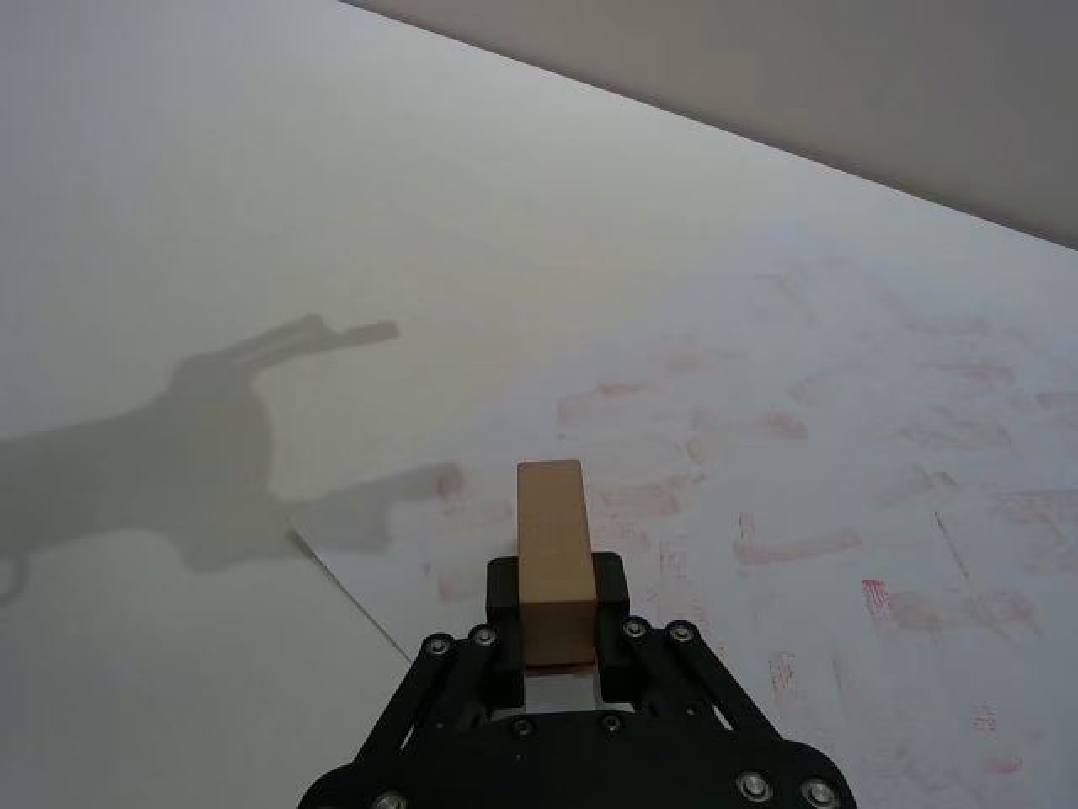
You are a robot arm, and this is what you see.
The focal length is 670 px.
> What would a ruler say the stamp seen at (553, 540) is, lengthwise? Measure in metres.
About 0.053 m.
> Can I get the width of the stamp seen at (553, 540)? Measure in metres.
Roughly 0.019 m.
